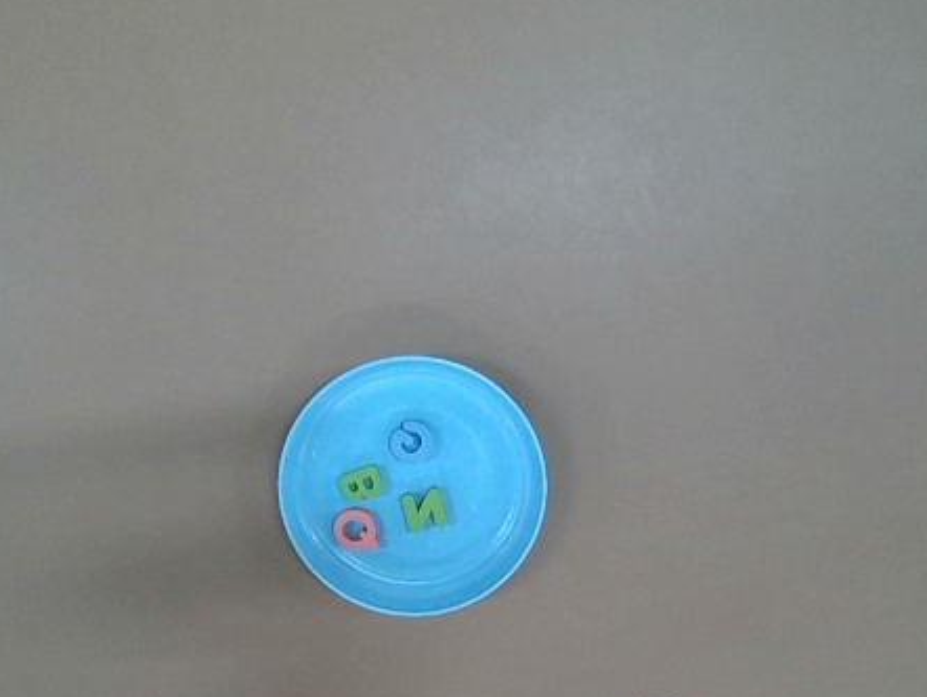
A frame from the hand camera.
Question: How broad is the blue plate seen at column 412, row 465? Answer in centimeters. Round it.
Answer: 20 centimeters

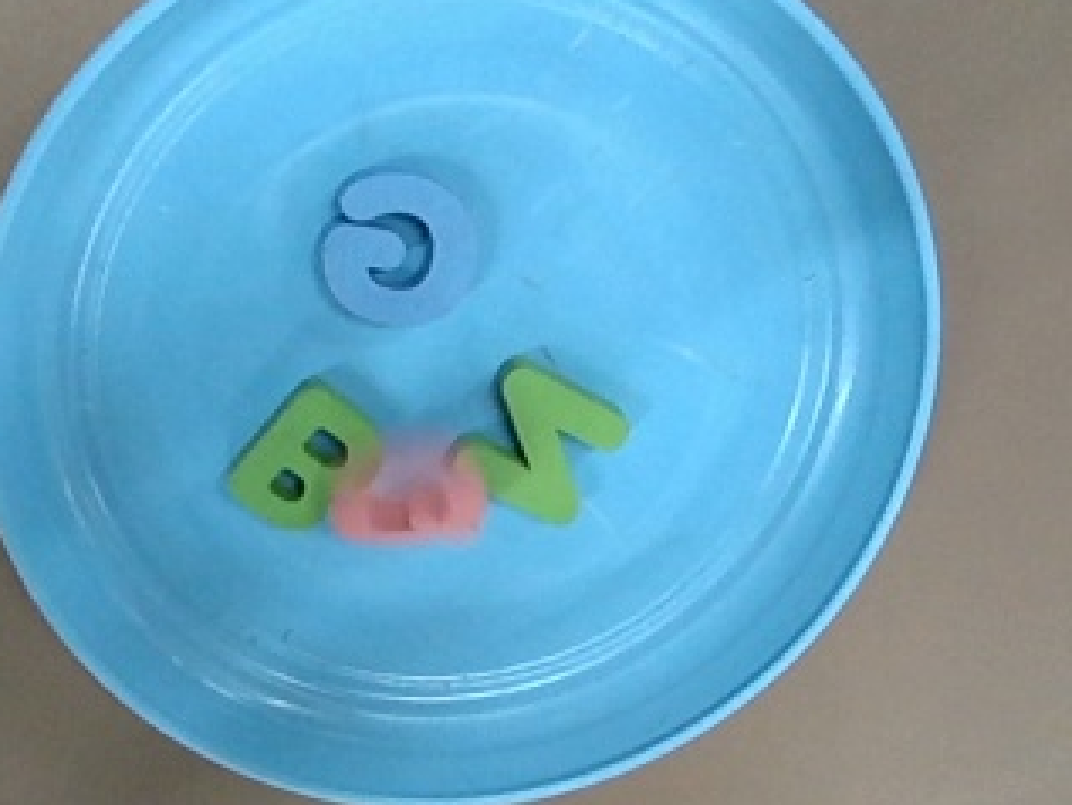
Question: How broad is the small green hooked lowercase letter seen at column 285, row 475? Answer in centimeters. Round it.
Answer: 2 centimeters

